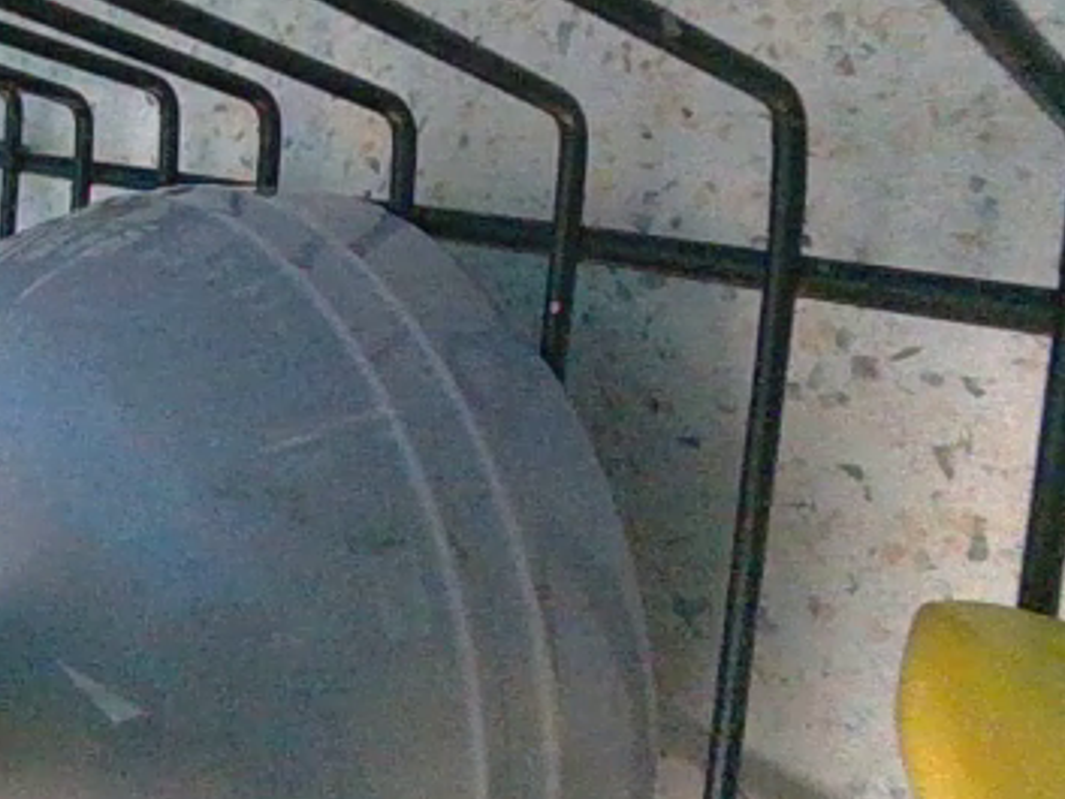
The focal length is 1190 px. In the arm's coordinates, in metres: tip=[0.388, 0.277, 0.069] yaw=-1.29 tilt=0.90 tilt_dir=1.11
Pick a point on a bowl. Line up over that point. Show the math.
Bowl: at (245, 580)
Spot straight below the gripper: (417, 667)
Gap right in the image ≈ -0.004 m
Gap up in the image ≈ 0.007 m
Image right, in the arm's axes = (cos(yaw), sin(yaw)) = (cos(-1.29), sin(-1.29)) = (0.277, -0.961)
Image up, in the arm's axes = (-sin(yaw), cos(yaw)) = (0.961, 0.277)
Move = gap right × image right + gap up × image up = -0.004 × (0.277, -0.961) + 0.007 × (0.961, 0.277) = (0.006, 0.006) m
New position = tip + move = (0.388, 0.277) + (0.006, 0.006) = (0.394, 0.283) m
Length of the move = √(0.006² + 0.006²) = 0.008 m
Lined up before the move (within 0.02 m)? 0.008 < 0.02, so yes
